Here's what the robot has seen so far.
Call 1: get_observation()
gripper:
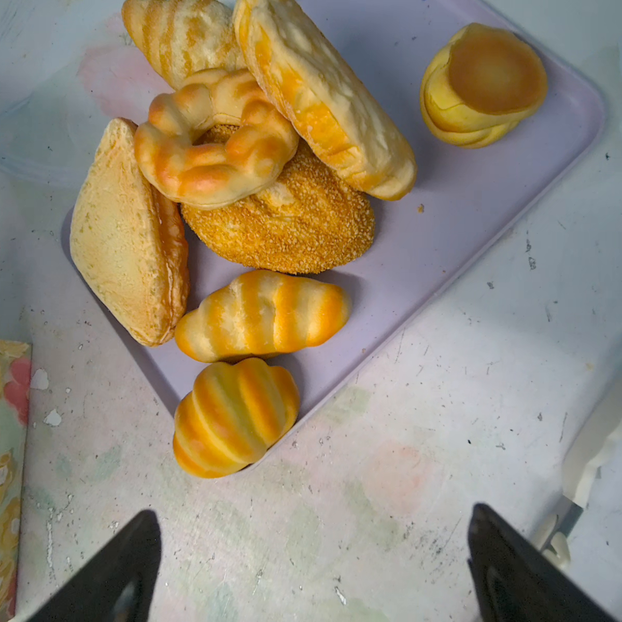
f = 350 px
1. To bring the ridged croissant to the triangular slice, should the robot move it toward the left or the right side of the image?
Left
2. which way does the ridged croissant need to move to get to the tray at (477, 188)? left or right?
Right
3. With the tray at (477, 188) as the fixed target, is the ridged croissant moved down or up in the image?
Up
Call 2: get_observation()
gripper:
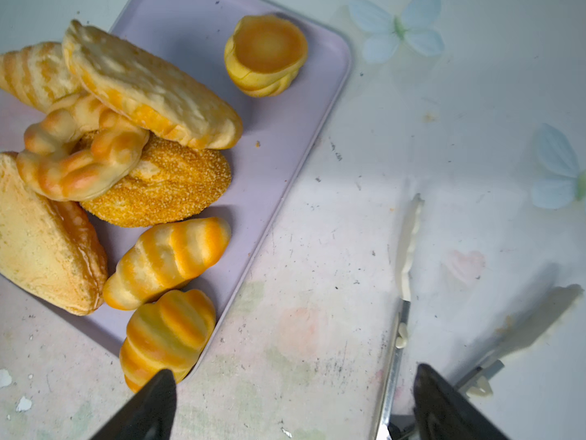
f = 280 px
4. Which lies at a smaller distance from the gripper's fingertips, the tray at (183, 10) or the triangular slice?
The triangular slice
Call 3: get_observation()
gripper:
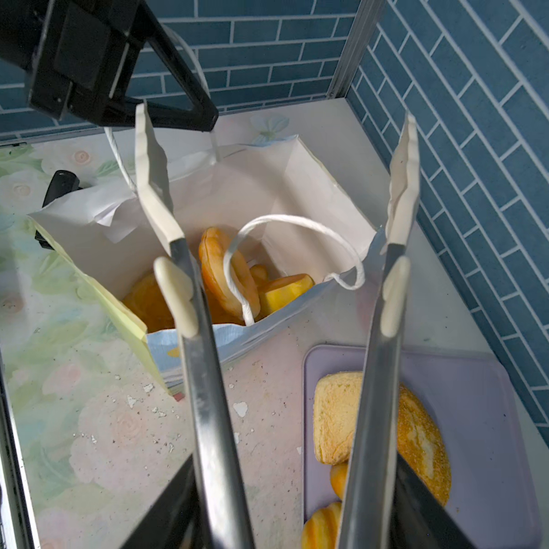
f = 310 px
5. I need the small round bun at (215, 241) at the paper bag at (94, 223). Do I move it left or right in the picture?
Left
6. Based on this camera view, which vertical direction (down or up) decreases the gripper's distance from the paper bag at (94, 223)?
Up
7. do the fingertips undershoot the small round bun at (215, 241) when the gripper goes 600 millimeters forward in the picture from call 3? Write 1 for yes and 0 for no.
0
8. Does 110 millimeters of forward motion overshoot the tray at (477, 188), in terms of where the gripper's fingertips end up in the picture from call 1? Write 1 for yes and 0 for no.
0
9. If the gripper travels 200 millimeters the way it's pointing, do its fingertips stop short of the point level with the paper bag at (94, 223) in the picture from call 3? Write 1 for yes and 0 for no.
0
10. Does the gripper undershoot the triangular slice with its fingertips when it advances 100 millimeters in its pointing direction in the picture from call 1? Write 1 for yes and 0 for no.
1
